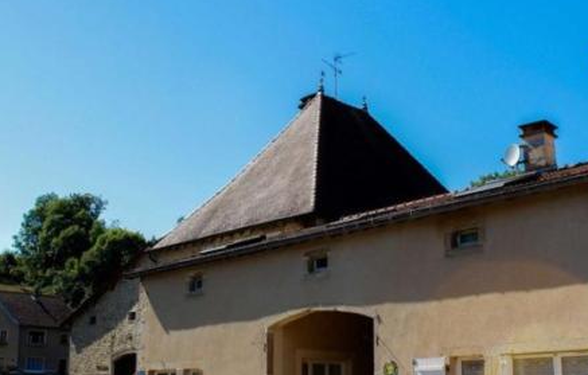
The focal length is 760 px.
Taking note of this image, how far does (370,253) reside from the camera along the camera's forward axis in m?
14.2

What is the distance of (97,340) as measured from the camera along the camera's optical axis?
28.5 m

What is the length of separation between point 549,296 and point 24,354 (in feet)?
185

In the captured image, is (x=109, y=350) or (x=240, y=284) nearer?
(x=240, y=284)

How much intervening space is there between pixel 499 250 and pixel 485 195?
0.92m

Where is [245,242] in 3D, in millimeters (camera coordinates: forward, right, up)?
(18266, -1146, -1316)

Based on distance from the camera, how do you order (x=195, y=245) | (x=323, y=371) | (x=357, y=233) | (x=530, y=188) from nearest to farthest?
(x=530, y=188) < (x=357, y=233) < (x=323, y=371) < (x=195, y=245)

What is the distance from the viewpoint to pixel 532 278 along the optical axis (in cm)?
1148

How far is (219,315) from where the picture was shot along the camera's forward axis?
58.2 feet

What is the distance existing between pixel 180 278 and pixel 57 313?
49241 millimetres

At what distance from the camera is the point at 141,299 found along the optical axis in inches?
836

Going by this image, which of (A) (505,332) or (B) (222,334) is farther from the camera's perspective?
(B) (222,334)

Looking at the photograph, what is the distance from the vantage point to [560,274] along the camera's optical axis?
11169 millimetres

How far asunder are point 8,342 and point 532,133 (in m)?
55.6

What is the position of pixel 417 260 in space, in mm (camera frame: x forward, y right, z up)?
(13267, 2166, -1272)

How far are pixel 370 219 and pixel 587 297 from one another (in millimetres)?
4330

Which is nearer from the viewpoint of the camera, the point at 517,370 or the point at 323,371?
the point at 517,370

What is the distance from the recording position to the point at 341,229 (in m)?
14.5

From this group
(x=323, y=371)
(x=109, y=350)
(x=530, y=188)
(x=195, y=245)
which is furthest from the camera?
(x=109, y=350)

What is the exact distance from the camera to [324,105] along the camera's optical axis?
23.4 meters

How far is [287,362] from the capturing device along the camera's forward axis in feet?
52.9

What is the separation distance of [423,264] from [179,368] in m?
8.15

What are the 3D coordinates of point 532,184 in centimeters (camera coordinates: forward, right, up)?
(1148, 362, 4)
